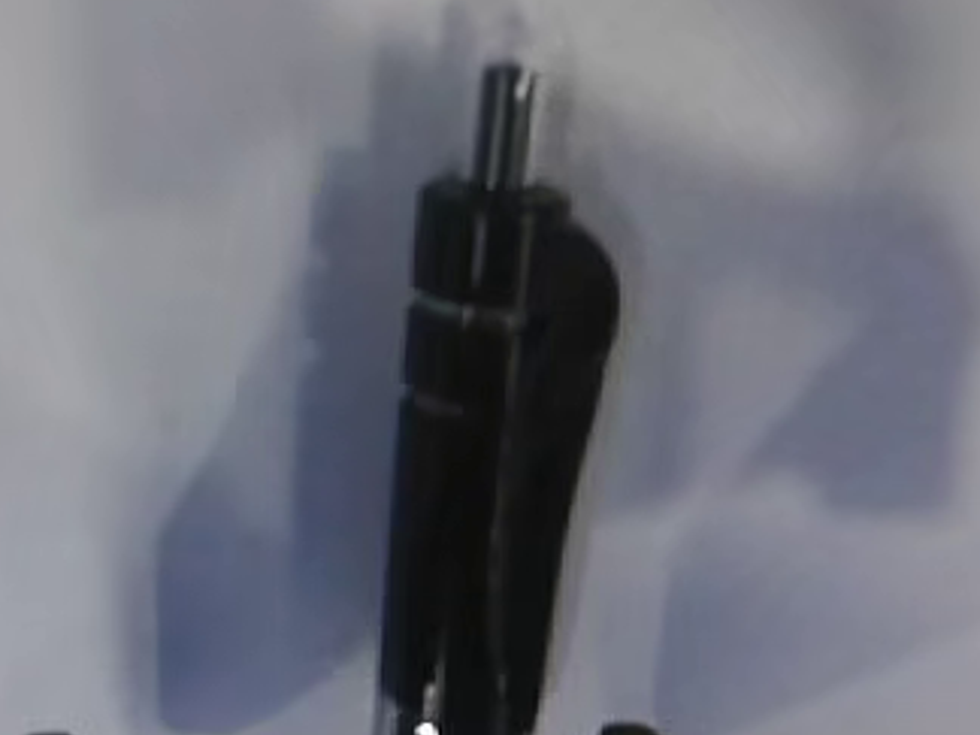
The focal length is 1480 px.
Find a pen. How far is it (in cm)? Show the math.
Pixel: (461, 706)
Edges: (380, 648), (549, 663)
Apparent size = sqrt((549 - 380)**2 + (663 - 648)**2) = 170 px
True size ~ 1.5 cm
Distance from the camera = focal length * true size / apparent size = 1480 * 1.5 / 170 = 13.1 cm
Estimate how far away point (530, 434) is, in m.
0.115
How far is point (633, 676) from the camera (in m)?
0.131
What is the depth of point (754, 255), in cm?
11.7
